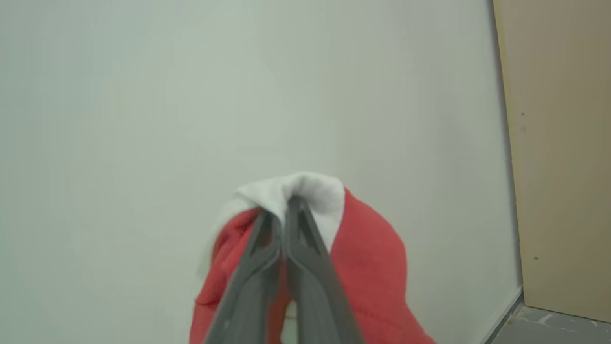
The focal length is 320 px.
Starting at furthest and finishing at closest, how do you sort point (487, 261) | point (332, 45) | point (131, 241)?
point (487, 261)
point (332, 45)
point (131, 241)

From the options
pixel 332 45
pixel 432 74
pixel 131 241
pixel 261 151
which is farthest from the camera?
pixel 432 74

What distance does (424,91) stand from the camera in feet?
2.704

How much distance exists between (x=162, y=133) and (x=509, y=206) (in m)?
1.190

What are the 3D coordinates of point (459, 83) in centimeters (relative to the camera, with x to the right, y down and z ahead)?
(43.1, -24.7, 93.9)

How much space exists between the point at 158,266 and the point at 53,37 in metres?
0.328

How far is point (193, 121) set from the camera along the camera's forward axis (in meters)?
0.473

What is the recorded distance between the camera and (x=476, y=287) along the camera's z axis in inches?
39.43

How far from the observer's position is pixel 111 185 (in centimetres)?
40.6

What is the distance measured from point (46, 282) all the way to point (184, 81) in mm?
327

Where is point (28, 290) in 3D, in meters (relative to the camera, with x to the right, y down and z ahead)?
(-0.332, 0.141, 0.329)

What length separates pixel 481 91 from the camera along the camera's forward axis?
3.346 ft

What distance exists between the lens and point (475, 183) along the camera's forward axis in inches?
40.35

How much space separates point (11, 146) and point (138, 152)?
144mm

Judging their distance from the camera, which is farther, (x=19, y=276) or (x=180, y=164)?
(x=180, y=164)

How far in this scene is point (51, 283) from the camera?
345 millimetres

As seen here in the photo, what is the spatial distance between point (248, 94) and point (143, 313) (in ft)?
1.215

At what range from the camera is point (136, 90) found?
42.8 centimetres

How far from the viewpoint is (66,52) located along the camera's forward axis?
0.379m

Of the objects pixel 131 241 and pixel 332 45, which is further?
pixel 332 45

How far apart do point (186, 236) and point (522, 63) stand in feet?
3.466

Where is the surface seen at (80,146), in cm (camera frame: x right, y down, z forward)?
(-29.1, -3.5, 38.3)

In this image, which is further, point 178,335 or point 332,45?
point 332,45
